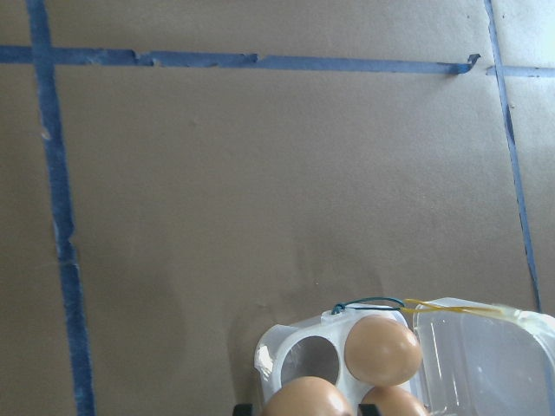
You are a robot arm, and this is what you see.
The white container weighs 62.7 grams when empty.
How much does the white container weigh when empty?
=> It weighs 62.7 grams when empty.
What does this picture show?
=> An open white carton with brown eggs sits on a brown surface marked with blue tape lines, with one egg at the bottom edge between the gripper's tips.
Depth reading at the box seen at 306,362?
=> approx. 25.3cm
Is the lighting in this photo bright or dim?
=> The lighting is rather dim.
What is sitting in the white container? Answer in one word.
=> Eggs
